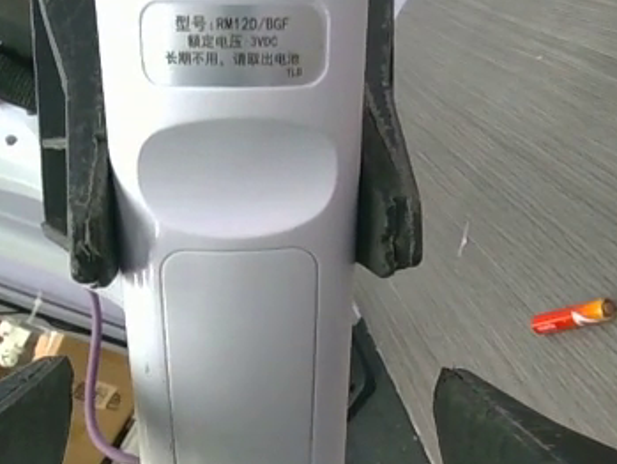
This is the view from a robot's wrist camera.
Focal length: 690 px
point-to-point distance the spot at pixel (133, 94)–the remote control near (236, 220) (cm):
2.6
